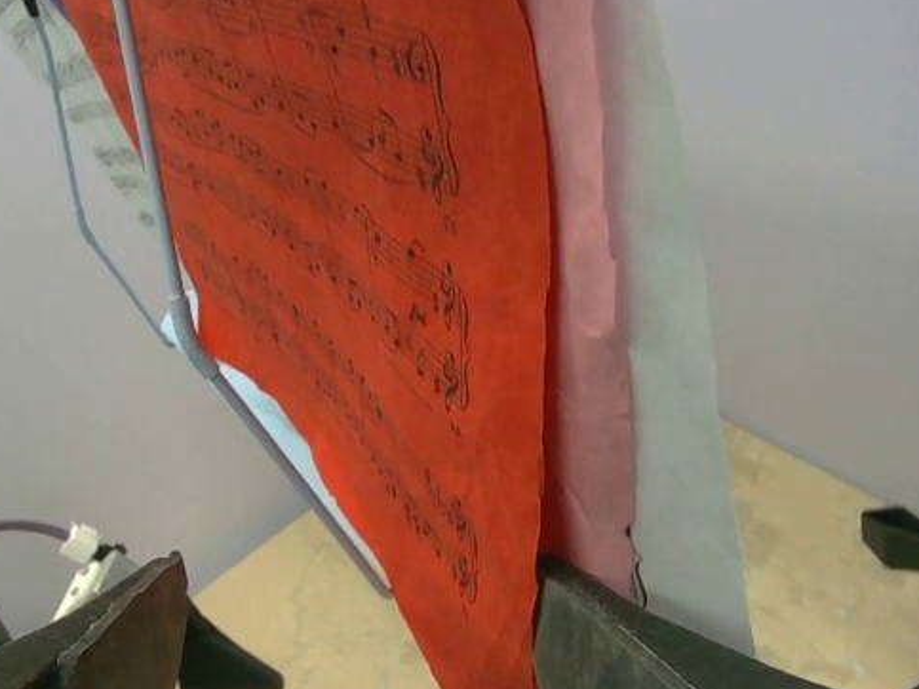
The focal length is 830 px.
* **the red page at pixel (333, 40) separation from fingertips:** 8.8 centimeters
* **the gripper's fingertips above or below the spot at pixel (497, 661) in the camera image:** above
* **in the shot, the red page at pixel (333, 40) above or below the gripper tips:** above
